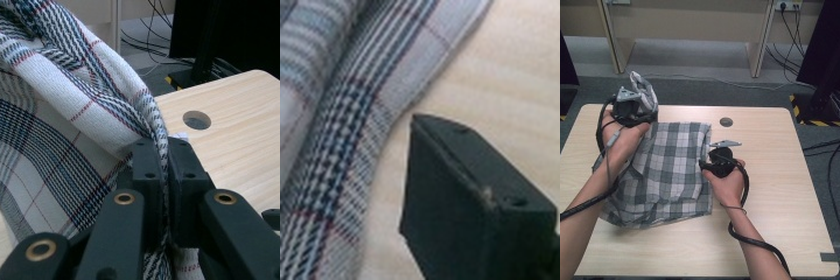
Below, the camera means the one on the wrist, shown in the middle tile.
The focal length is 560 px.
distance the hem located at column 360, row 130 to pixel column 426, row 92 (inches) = 0.9
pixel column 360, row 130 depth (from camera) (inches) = 5.6
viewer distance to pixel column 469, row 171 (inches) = 3.3
